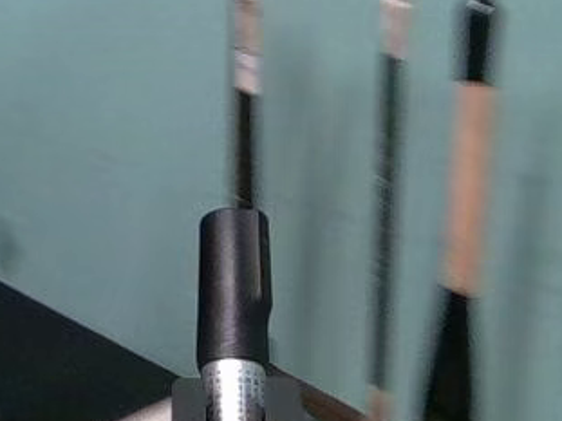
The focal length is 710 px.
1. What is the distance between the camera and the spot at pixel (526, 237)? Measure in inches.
~16.5 inches
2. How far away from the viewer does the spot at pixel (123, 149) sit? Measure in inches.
~25.1 inches
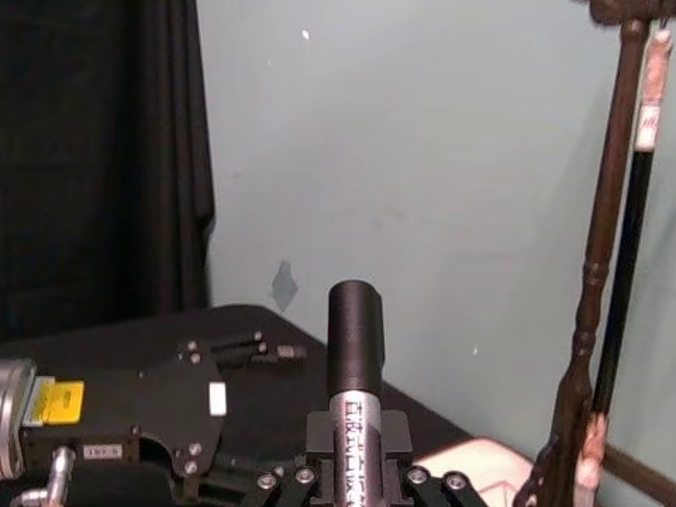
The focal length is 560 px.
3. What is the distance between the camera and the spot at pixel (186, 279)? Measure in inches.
~36.7 inches
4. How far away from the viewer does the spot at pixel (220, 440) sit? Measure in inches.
~11.2 inches
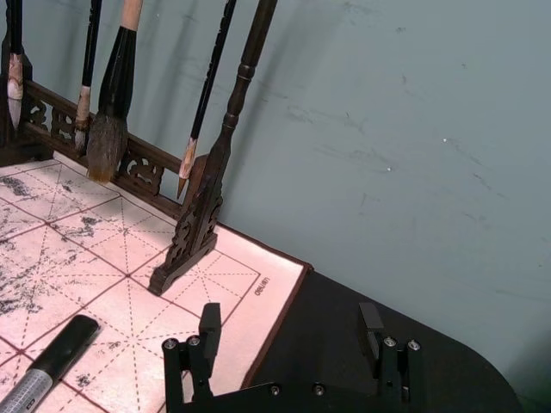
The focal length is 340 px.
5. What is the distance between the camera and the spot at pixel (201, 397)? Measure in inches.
~4.6 inches
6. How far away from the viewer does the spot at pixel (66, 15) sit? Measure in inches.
~17.1 inches
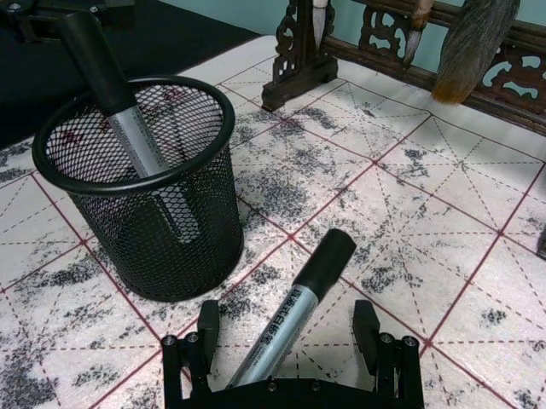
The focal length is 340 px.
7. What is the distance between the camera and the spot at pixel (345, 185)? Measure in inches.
~10.3 inches
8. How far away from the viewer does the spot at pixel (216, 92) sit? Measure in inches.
~6.8 inches
